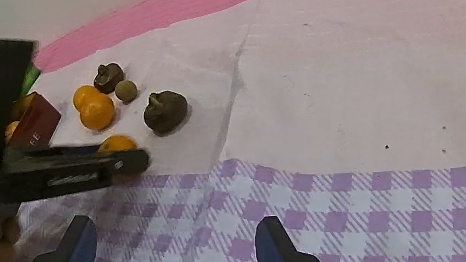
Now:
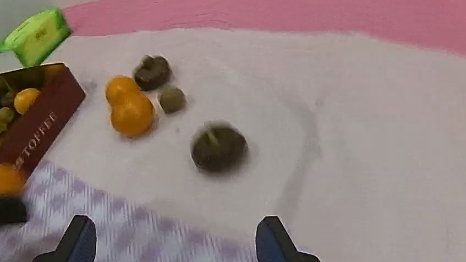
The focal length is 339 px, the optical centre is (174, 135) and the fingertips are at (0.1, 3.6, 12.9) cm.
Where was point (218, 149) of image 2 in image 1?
[162, 108]
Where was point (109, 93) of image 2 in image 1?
[76, 102]
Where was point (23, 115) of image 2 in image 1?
[8, 144]
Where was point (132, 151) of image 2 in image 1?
[101, 138]
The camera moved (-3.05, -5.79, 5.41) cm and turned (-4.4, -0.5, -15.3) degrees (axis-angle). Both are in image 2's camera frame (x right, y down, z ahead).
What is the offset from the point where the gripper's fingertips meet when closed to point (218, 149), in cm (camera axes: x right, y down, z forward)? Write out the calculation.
Same point in image 1: (162, 108)
Lens distortion: small
With the camera's turn undone = (162, 108) rotated by (4.4, 0.5, 15.3) degrees = (176, 80)
Disparity in y = 80 - 149 = -69 px
Pixels from centre = 80 - 135 = -55 px
Depth = (focal length * move down - pixels from centre * move ahead) / disparity = (339 * (-5.79) - (-55) * 5.41) / (-69) = (-1962.81 - (-297.55)) / (-69) = -1665.26 / (-69) = 24.1 cm
Right of the camera = (x - centre x) * depth / focal length = (218 - 174) * 24.1 / 339 = 3.1 cm
Down from the camera = (y - centre y) * depth / focal length = (149 - 135) * 24.1 / 339 = 1.0 cm
Offset = (right, down, depth) - fingertips = (3.1, 1.0, 24.1) - (0.1, 3.6, 12.9) = (3.0, -2.6, 11.2) cm
If I closed now, would that point be between the fingertips? no
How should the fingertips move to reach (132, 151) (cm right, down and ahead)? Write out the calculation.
Same point in image 1: (101, 138)
Lens distortion: small
With the camera's turn undone = (101, 138) rotated by (4.4, 0.5, 15.3) degrees = (109, 93)
Disparity in y = 93 - 151 = -58 px
Pixels from centre = 93 - 135 = -42 px
Depth = (focal length * move down - pixels from centre * move ahead) / disparity = (339 * (-5.79) - (-42) * 5.41) / (-58) = (-1962.81 - (-227.22)) / (-58) = -1735.59 / (-58) = 29.9 cm
Right of the camera = (x - centre x) * depth / focal length = (132 - 174) * 29.9 / 339 = -3.7 cm
Down from the camera = (y - centre y) * depth / focal length = (151 - 135) * 29.9 / 339 = 1.4 cm
Offset = (right, down, depth) - fingertips = (-3.7, 1.4, 29.9) - (0.1, 3.6, 12.9) = (-3.8, -2.2, 17.0) cm
If I closed now, would that point be between the fingertips? no
